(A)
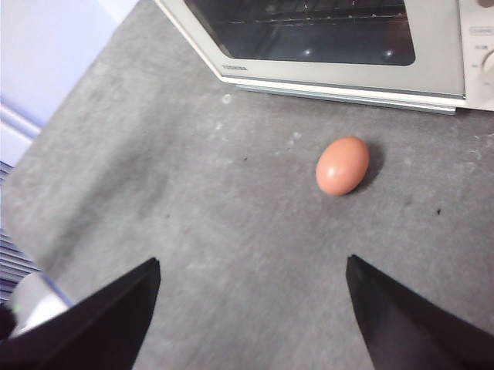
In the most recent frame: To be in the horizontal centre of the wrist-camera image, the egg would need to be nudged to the left.
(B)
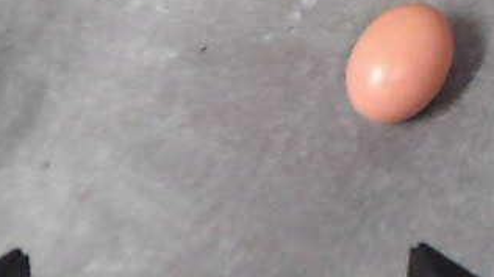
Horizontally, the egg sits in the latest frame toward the right.
